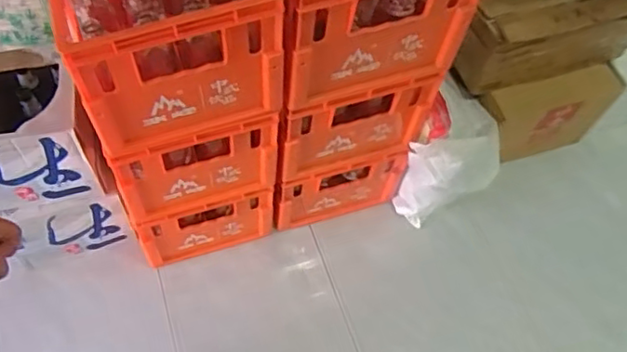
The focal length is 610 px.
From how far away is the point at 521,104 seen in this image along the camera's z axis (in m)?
1.537

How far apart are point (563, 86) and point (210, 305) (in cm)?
100.3

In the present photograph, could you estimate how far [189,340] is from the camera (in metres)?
1.481

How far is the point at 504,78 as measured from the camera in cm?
151.3

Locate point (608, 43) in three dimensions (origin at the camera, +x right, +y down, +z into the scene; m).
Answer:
(0.684, -0.319, 1.515)

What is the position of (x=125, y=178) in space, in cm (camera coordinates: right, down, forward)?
(-35.1, 0.5, 109.3)

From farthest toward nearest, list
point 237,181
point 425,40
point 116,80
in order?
point 237,181
point 425,40
point 116,80

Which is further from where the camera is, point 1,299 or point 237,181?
point 1,299

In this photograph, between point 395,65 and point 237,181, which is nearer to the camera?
point 395,65

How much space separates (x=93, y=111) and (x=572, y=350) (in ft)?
3.921

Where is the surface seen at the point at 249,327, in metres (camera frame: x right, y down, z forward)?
(-0.161, 0.362, 1.493)

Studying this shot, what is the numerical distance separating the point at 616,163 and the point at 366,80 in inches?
40.07

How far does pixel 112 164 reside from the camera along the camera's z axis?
40.35 inches

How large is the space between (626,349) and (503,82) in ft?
2.176

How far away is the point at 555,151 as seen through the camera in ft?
5.735

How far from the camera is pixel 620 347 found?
1522 mm

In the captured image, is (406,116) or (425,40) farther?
(406,116)

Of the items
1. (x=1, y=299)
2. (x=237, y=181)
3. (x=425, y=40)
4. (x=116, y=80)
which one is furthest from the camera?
(x=1, y=299)

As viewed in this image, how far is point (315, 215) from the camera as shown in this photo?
157.1 cm

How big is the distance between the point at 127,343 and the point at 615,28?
1.356 m

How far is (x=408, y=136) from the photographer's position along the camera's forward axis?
1311 millimetres

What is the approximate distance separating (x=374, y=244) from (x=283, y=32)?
791 mm

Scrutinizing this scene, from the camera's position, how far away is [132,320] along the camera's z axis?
147.9 cm
